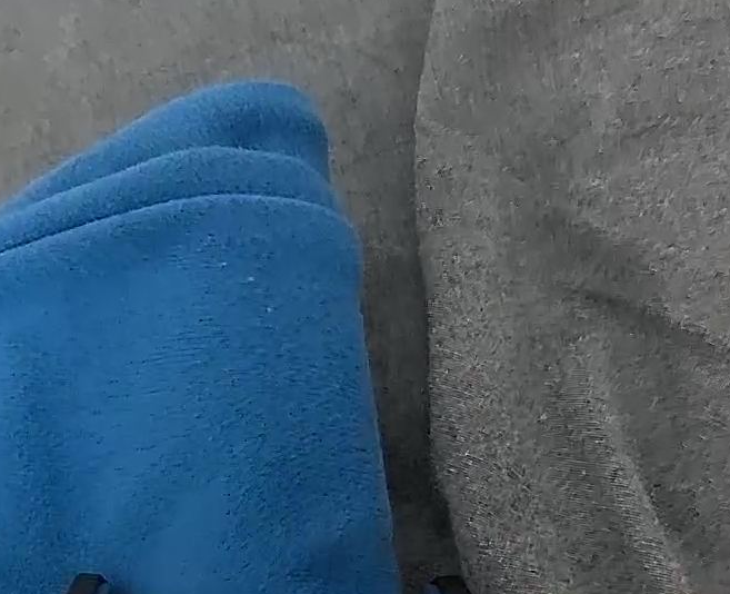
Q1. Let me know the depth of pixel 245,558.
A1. Roughly 89 millimetres.

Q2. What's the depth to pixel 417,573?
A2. It's 101 millimetres away.

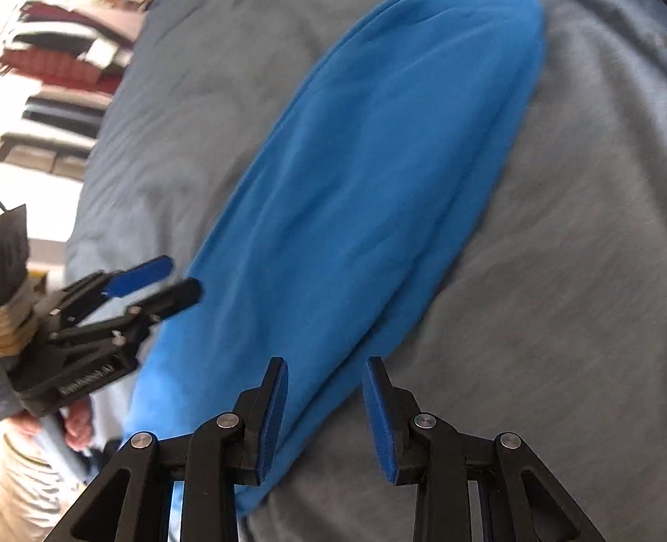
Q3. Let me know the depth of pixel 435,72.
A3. Roughly 113 millimetres.

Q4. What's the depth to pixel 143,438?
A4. It's 60 millimetres away.

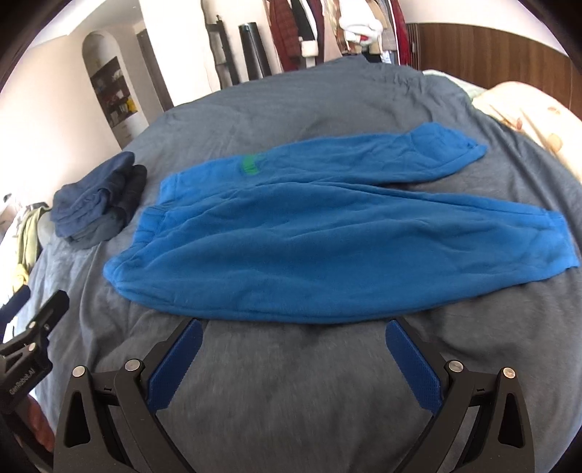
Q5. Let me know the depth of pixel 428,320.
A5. Roughly 150 millimetres.

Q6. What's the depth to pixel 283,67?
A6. It's 1138 millimetres away.

